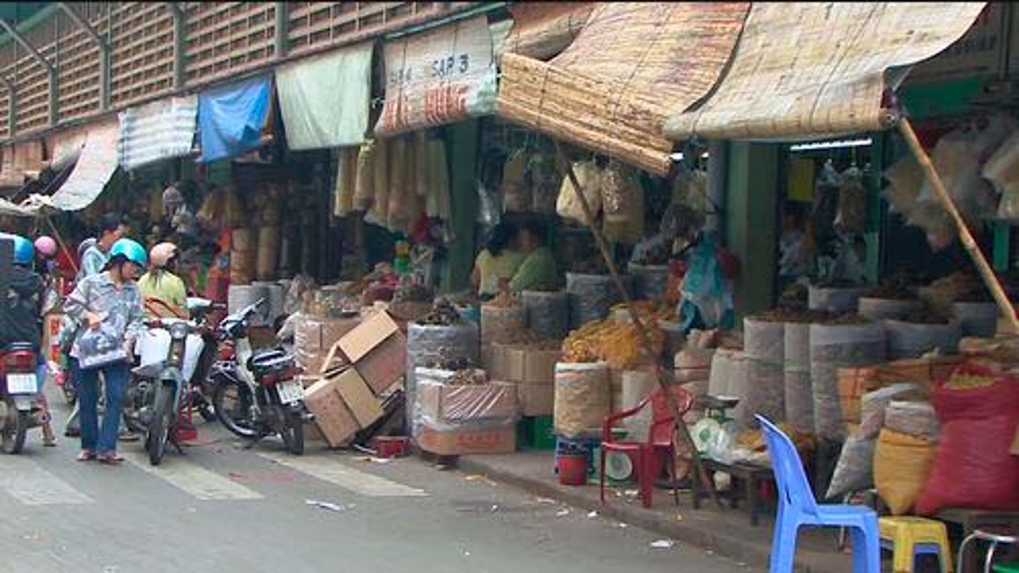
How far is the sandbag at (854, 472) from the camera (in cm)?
773.0
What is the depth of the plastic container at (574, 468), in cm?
1036.7
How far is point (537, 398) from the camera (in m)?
11.789
